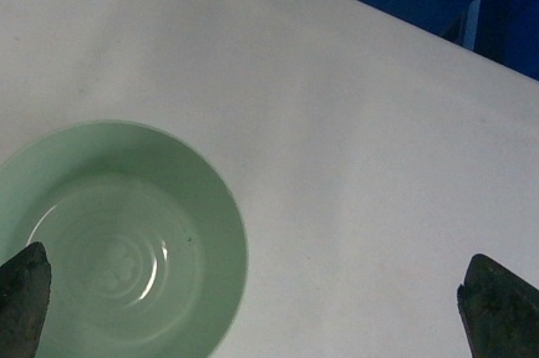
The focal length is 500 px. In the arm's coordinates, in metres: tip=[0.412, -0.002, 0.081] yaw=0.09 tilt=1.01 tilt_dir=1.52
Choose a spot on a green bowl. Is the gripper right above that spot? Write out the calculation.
Green bowl: pixel (132, 214)
Spot straight below the gripper: (161, 337)
Error right in the image ≈ -0.019 m
Error up in the image ≈ 0.059 m
Image right, in the arm's axes = (cos(yaw), sin(yaw)) = (cos(0.09), sin(0.09)) = (0.996, 0.090)
Image up, in the arm's axes = (-sin(yaw), cos(yaw)) = (-0.090, 0.996)
Move = error right × image right + error up × image up = -0.019 × (0.996, 0.090) + 0.059 × (-0.090, 0.996) = (-0.024, 0.057) m
Goal = tip + move = (0.412, -0.002) + (-0.024, 0.057) = (0.388, 0.055) m
Distance to move = √((-0.024)² + 0.057²) = 0.062 m
Lined up (within 0.02 m)? 0.062 ≥ 0.02, so no
